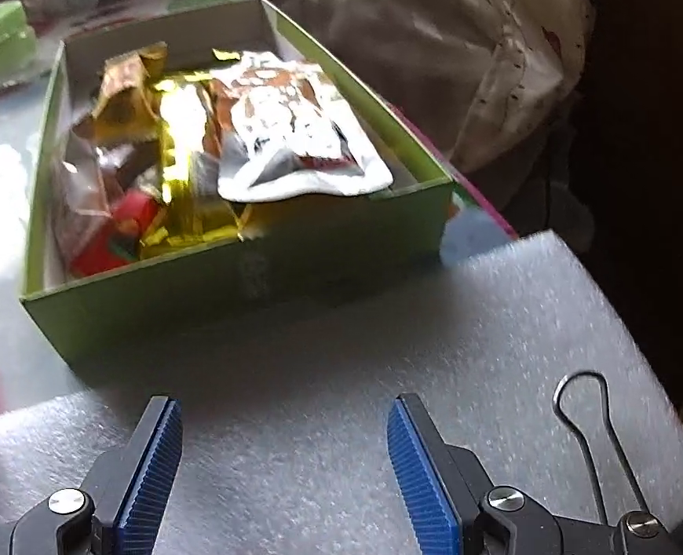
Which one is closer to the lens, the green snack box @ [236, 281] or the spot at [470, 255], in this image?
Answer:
The green snack box @ [236, 281]
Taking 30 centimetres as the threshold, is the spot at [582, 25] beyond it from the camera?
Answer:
Yes
